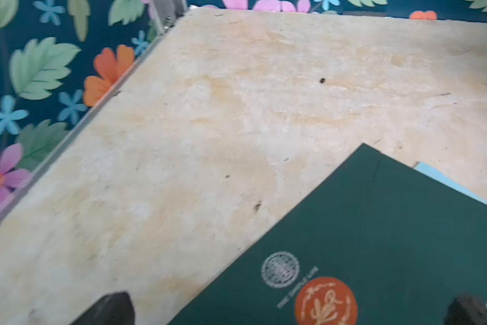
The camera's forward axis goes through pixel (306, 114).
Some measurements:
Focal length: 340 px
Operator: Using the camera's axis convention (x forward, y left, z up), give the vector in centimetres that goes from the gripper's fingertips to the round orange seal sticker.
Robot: 8.1, -1.8, -4.2
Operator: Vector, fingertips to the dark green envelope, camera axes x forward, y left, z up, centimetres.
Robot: 11.1, -5.6, -1.3
